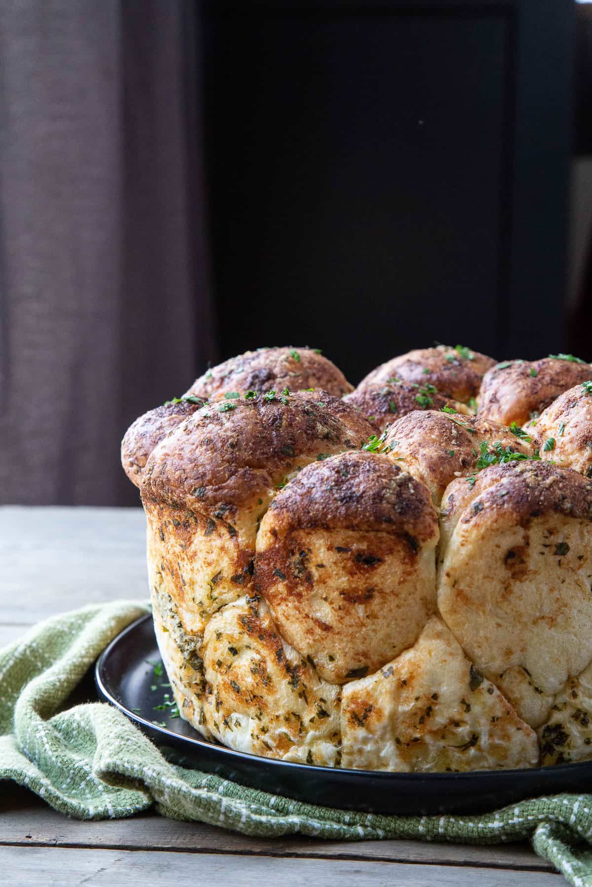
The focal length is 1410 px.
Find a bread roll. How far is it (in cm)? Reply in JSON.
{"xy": [224, 502], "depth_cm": 50.8}
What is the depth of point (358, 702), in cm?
49.0
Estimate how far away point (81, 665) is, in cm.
61.1
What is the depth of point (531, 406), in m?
0.591
